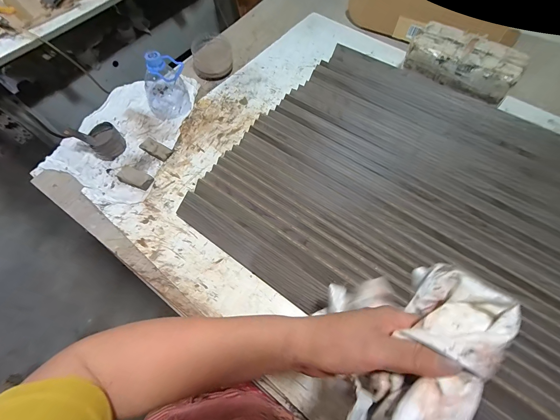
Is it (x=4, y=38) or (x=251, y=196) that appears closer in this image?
(x=251, y=196)

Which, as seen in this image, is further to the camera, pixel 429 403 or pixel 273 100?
pixel 273 100

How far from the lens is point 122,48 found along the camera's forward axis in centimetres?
146.3

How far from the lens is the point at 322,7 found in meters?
0.929

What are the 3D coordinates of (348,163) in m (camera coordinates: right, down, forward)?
(0.138, -0.093, 0.540)

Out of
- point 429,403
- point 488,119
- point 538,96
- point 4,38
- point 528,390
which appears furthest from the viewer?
point 4,38

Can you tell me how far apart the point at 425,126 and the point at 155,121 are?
0.608 metres

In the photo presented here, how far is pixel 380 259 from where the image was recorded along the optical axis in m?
0.445

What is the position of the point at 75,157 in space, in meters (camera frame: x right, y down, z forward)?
(-0.469, -0.121, 0.619)

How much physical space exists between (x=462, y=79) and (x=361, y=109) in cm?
23.2

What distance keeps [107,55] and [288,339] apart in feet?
5.819

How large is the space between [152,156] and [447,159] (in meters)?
0.620

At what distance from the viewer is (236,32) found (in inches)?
32.41

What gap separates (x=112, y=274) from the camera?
153.8 centimetres

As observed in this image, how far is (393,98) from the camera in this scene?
0.606 m

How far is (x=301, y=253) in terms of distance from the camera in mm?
459

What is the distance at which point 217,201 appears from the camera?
0.506 m

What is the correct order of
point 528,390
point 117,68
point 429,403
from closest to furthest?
point 429,403 → point 528,390 → point 117,68

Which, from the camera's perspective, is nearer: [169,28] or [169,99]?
[169,99]

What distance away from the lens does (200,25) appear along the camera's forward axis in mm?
1685

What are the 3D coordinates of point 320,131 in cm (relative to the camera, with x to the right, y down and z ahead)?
(8.6, -16.9, 58.0)

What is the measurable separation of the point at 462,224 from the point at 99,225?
685mm

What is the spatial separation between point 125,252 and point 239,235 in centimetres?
22.6
